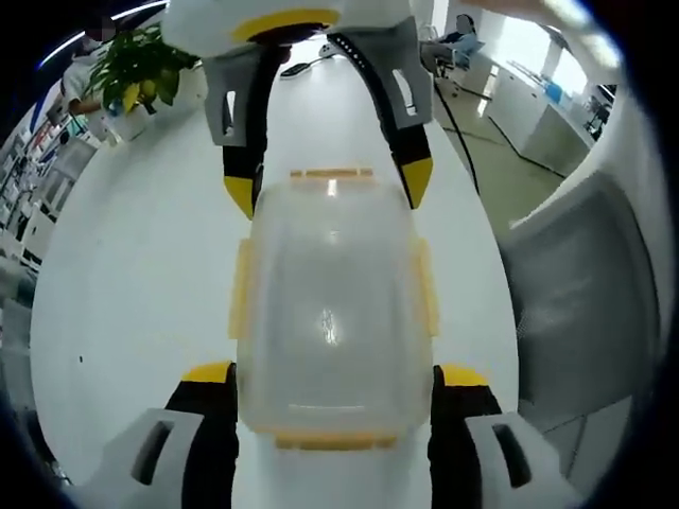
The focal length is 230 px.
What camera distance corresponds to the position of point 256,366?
12.7 cm

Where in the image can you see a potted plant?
[133, 80]

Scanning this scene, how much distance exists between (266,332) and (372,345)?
0.07m

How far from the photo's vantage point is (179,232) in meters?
0.22

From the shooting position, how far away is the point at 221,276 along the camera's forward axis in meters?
0.20

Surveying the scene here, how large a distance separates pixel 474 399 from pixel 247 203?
0.554 ft

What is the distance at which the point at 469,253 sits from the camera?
0.694 feet

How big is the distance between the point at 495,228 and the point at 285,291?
156.8 centimetres

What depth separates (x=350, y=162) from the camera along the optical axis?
264mm

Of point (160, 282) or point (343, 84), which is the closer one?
point (160, 282)

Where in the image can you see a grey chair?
[584, 309]

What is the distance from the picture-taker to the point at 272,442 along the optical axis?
138 millimetres

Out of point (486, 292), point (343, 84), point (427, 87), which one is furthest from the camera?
point (343, 84)

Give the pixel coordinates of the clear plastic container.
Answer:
[332, 309]

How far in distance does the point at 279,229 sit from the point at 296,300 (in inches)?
2.20

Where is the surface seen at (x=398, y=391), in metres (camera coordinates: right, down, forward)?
(0.038, 0.080, 0.120)

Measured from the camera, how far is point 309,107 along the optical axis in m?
0.33

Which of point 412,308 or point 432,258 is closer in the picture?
point 412,308

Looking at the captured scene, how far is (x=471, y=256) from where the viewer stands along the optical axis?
0.692ft

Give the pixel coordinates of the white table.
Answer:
(138, 266)

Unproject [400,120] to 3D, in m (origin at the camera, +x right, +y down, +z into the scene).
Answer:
(0.033, -0.075, 0.097)
